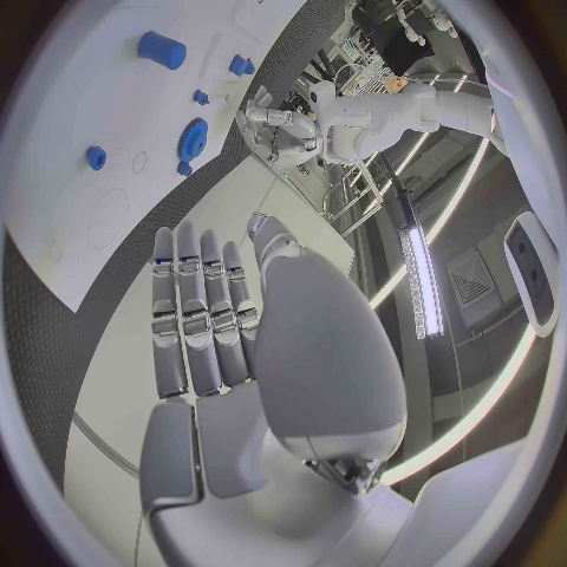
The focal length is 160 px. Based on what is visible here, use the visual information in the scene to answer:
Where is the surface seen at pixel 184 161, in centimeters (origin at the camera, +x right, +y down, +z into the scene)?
(-14.7, -15.5, 20.1)

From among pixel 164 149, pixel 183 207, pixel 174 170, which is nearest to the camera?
pixel 164 149

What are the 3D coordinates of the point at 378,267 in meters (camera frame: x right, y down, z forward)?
(1.443, -0.172, 2.006)

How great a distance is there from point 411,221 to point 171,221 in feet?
2.813

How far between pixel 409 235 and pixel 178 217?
83.5 cm

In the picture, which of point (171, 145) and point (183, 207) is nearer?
point (171, 145)

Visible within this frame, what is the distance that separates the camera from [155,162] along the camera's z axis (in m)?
0.155

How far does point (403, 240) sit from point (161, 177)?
2.631 ft

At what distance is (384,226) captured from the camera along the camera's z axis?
209.0 cm

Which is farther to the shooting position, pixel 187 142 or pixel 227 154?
pixel 227 154

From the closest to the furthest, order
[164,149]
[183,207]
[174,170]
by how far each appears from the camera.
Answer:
[164,149], [174,170], [183,207]

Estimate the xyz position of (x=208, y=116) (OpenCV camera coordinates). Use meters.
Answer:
(-0.115, -0.221, 0.195)

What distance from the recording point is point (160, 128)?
0.124m

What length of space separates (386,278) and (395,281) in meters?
0.263

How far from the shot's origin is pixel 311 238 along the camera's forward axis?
1190mm

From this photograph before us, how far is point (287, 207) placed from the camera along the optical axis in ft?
3.834

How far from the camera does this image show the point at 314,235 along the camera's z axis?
1.195m

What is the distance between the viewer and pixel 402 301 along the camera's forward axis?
154.6 centimetres

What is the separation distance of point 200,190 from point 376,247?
2431 millimetres

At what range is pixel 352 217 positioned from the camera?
2301mm

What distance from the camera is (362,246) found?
7.153ft

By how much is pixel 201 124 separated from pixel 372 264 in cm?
242.6

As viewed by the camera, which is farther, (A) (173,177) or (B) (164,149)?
(A) (173,177)
